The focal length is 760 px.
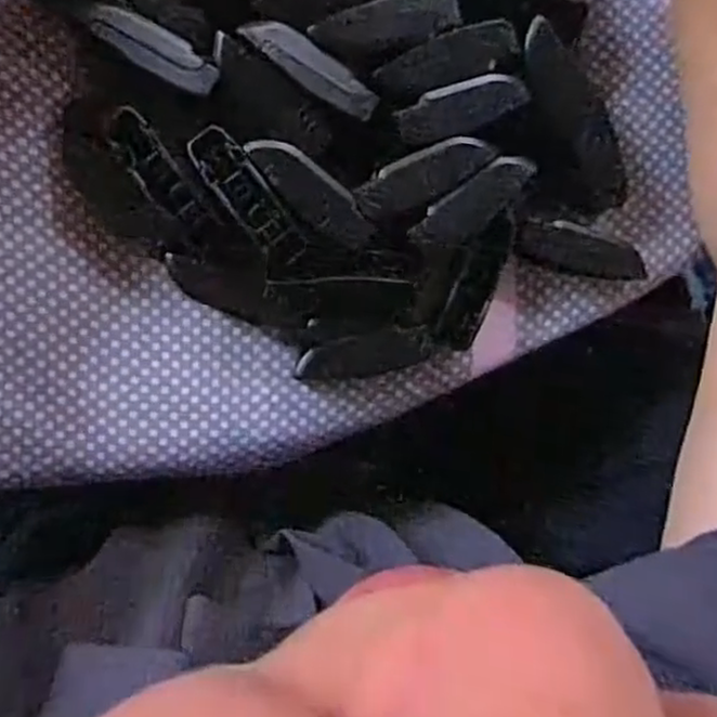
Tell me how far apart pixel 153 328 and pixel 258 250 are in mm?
58

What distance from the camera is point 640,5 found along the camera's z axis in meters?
0.320

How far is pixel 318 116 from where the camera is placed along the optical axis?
0.271 m

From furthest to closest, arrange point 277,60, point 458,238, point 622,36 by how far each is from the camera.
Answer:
point 622,36 → point 458,238 → point 277,60

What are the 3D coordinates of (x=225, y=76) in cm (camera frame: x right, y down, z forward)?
(-4.7, -10.0, 26.3)

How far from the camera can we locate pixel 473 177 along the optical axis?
0.281 meters

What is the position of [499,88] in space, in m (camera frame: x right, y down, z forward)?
(0.052, -0.100, 0.280)

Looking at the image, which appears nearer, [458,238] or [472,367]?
[458,238]

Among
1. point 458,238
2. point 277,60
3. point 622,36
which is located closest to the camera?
point 277,60

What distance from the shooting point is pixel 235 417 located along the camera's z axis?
30.6 cm

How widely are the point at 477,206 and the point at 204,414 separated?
0.134 metres

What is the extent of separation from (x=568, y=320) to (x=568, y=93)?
9.3cm

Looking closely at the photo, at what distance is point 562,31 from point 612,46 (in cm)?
4.6

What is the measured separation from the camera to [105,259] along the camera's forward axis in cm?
29.0

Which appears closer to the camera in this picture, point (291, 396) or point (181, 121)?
point (181, 121)

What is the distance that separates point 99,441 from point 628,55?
0.269 meters

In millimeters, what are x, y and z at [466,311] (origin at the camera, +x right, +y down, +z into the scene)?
(42, -19, 302)

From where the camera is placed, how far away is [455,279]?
0.972 feet

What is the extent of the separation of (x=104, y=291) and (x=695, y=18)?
9.85 inches

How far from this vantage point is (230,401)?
1.000 ft

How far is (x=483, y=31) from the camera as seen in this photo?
276 millimetres

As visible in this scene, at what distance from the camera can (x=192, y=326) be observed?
30.0cm

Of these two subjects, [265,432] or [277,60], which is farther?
[265,432]
